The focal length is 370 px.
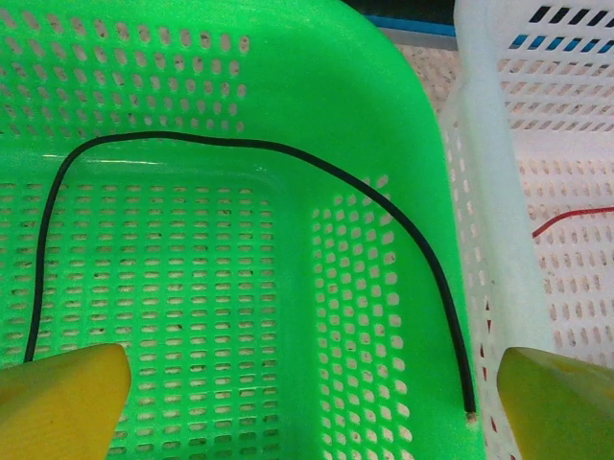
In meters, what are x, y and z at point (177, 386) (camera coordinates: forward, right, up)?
(0.181, -0.063, -0.077)

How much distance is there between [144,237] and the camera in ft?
0.62

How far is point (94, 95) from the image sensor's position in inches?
6.22

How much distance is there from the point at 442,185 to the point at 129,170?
15.5 cm

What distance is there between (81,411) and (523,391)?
0.10 m

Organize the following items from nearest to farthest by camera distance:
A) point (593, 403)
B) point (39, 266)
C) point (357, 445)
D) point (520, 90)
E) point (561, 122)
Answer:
1. point (593, 403)
2. point (357, 445)
3. point (39, 266)
4. point (520, 90)
5. point (561, 122)

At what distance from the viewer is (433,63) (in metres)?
0.26

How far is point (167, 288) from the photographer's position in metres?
0.19

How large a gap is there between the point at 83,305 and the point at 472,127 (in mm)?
185

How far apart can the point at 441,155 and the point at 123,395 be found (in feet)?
0.39

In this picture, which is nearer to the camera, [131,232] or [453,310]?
[453,310]

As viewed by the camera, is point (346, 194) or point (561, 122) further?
point (561, 122)

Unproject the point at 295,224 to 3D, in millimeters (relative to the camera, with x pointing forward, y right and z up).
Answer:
(205, -6, 3)

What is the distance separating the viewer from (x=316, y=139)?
170 millimetres

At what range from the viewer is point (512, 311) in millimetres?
112

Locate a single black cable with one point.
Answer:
[292, 149]

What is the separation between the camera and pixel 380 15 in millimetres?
268

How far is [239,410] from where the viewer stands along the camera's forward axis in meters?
0.18
